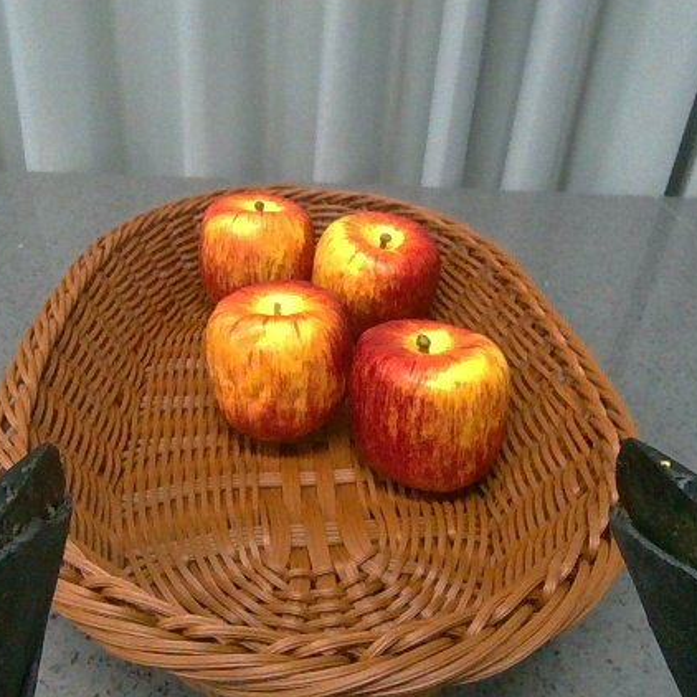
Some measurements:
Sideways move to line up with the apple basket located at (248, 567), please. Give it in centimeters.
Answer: Left by 1.6 cm
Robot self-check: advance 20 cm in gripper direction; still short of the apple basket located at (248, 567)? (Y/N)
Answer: N
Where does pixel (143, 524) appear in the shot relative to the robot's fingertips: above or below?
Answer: Below
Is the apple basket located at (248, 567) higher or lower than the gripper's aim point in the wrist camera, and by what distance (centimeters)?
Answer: Down by 13.4 cm
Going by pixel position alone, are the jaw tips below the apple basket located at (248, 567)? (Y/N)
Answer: N
